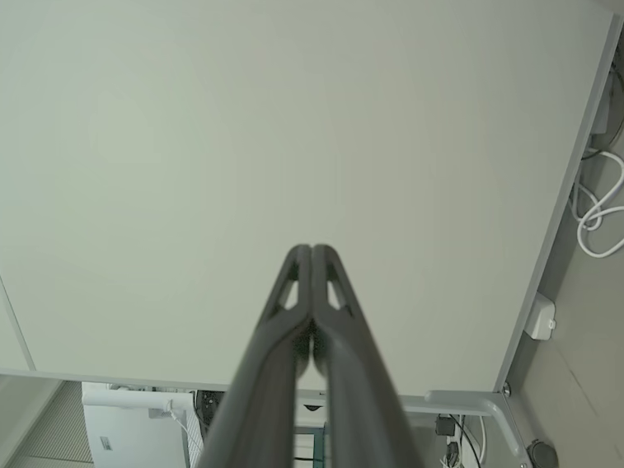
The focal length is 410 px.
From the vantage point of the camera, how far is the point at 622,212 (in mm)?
672

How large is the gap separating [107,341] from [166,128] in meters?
0.553

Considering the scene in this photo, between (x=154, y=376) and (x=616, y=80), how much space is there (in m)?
1.159

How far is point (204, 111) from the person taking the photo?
0.689m

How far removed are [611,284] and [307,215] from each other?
56.2 centimetres

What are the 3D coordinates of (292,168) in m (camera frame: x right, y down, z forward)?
(-0.037, -0.118, 0.731)

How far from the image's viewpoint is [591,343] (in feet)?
2.439

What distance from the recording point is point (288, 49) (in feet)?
2.100

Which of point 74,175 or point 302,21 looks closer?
point 302,21

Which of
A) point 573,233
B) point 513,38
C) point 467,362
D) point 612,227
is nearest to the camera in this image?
point 513,38

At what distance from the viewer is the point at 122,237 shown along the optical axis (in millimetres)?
812

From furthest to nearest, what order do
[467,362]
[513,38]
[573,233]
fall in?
1. [467,362]
2. [573,233]
3. [513,38]

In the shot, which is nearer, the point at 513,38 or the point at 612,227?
the point at 513,38

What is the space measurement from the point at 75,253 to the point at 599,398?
41.65 inches

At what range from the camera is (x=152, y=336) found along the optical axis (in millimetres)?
936

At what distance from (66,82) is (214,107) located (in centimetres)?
25.1

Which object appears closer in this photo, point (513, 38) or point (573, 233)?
point (513, 38)

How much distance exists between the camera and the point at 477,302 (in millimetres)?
860

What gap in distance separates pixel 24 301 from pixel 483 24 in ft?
3.508

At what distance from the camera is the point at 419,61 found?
0.640 m

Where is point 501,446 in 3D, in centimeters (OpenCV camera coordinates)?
(52.1, 58.5, 108.2)

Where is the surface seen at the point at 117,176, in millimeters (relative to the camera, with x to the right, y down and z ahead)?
(-362, -106, 750)

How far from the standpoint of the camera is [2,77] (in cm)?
66.8
